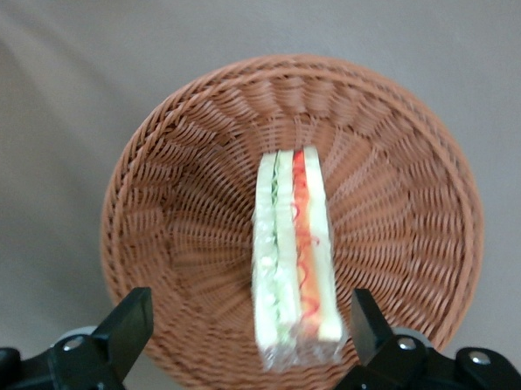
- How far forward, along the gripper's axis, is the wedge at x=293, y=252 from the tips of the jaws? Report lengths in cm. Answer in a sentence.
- The wedge at x=293, y=252 is 5.0 centimetres ahead.
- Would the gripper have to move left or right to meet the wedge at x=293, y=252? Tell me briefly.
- Right!
